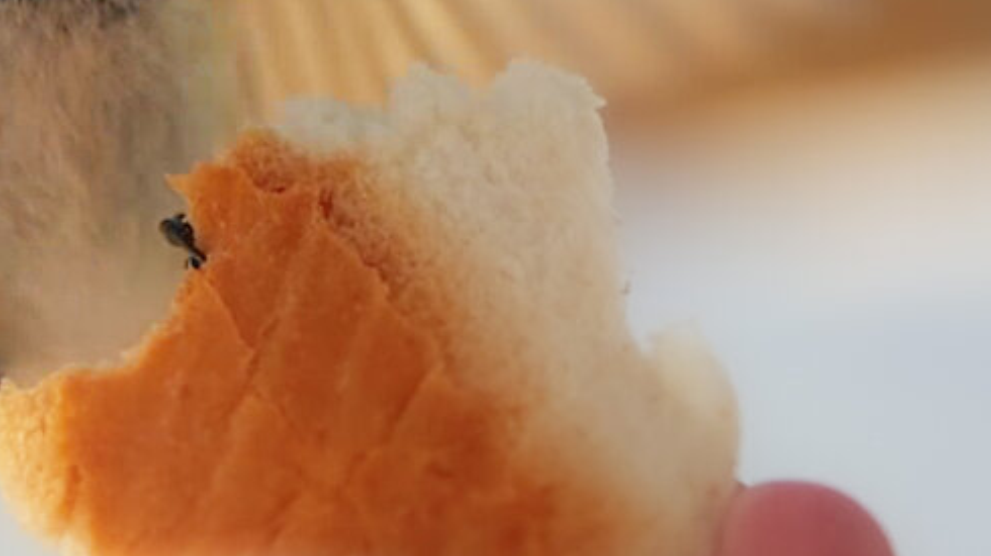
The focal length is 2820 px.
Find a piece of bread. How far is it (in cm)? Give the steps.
Position in the image: (411, 405)
Edge pixels: (176, 300), (716, 534)
Size in the image = √((716 − 176)² + (534 − 300)²) = 589 px
Real size ≈ 3.7 cm
Distance = focal length × real size / size in the image = 2820 × 3.7 / 589 = 17.7 cm
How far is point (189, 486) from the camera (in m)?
0.174
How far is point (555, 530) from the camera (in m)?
0.181
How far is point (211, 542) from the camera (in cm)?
17.1
